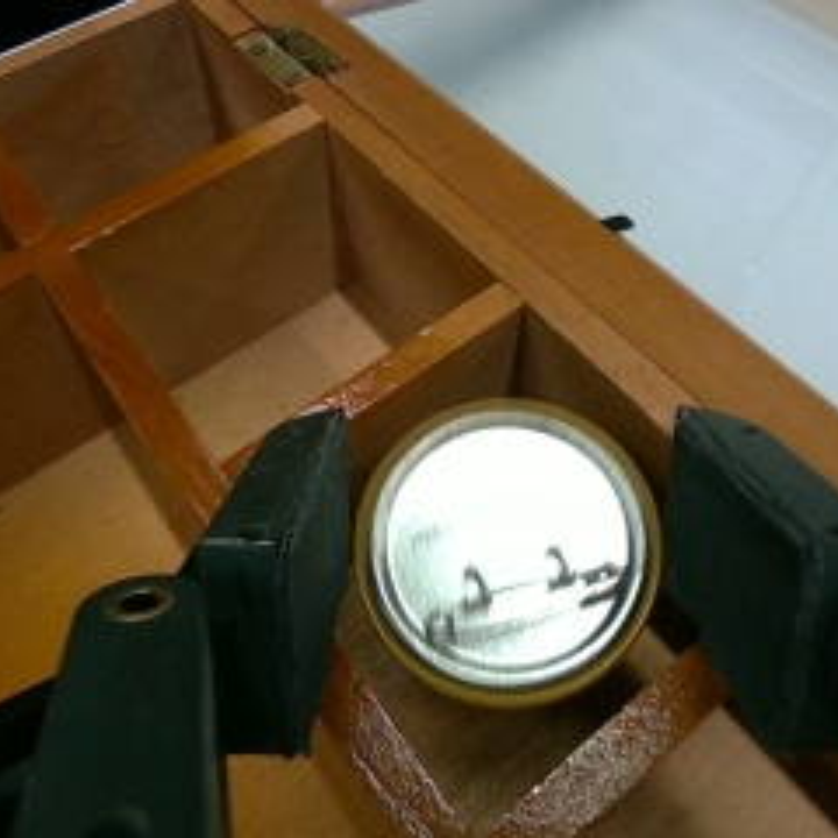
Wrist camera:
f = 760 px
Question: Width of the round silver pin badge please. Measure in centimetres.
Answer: 3.7

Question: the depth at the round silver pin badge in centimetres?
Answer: 9.0

